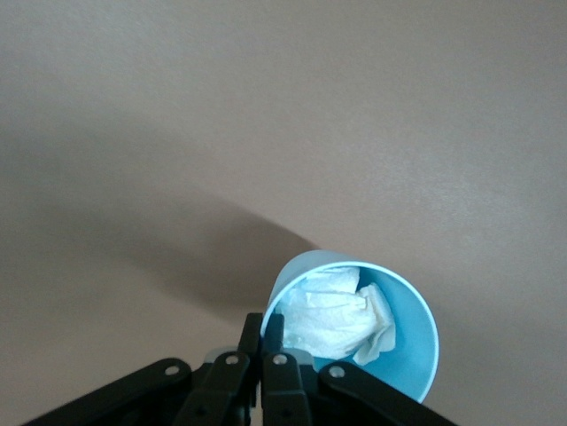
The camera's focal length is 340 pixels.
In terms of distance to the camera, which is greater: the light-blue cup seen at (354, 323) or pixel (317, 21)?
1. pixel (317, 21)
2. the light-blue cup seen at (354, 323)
1. pixel (317, 21)
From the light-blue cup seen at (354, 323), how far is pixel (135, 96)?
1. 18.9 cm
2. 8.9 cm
1. 18.9 cm
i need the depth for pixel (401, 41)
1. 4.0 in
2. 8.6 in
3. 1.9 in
2. 8.6 in
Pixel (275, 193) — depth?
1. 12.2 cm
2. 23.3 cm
2. 23.3 cm
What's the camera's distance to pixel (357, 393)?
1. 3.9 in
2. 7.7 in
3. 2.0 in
1. 3.9 in
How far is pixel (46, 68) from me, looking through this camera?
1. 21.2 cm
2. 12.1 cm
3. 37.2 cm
1. 21.2 cm
